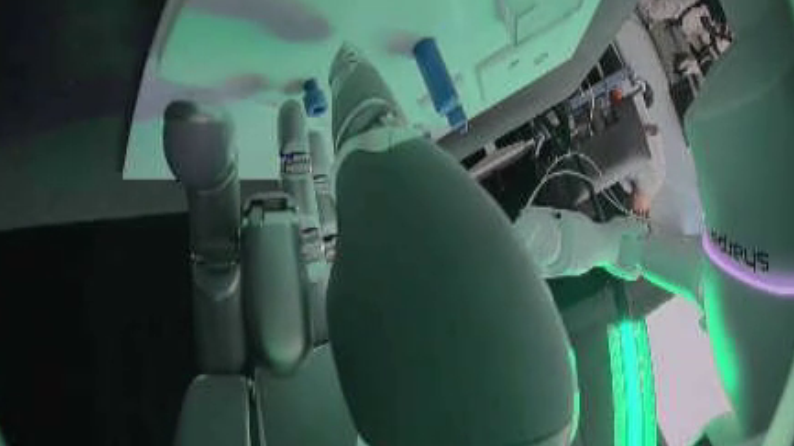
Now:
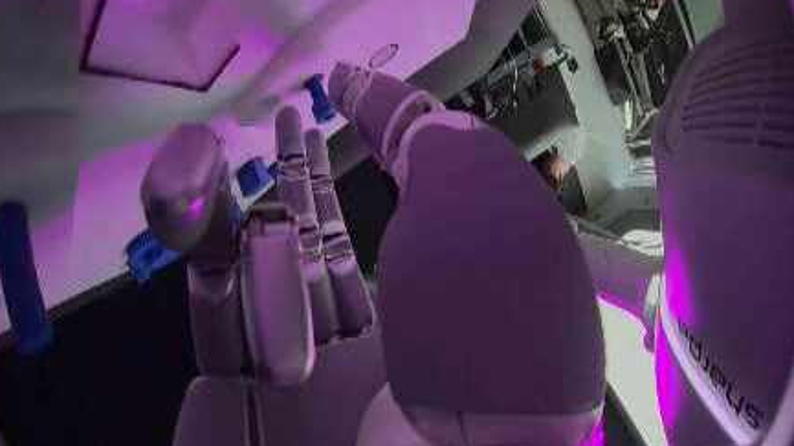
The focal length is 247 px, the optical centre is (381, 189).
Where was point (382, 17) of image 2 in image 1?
[548, 39]
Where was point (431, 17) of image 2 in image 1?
[562, 43]
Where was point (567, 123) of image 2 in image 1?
[641, 157]
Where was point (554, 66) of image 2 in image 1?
[629, 98]
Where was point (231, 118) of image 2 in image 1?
[477, 71]
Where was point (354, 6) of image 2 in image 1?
[545, 32]
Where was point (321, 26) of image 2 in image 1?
[532, 38]
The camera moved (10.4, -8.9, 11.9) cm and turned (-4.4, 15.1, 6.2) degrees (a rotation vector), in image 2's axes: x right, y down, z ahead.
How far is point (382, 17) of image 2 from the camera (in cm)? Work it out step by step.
Match in image 1: (548, 39)
Lens distortion: too large to triangulate
Estimated depth ≈ 11.8 cm
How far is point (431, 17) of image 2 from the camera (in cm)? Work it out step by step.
Match in image 1: (562, 43)
Lens distortion: too large to triangulate
Estimated depth ≈ 15.3 cm
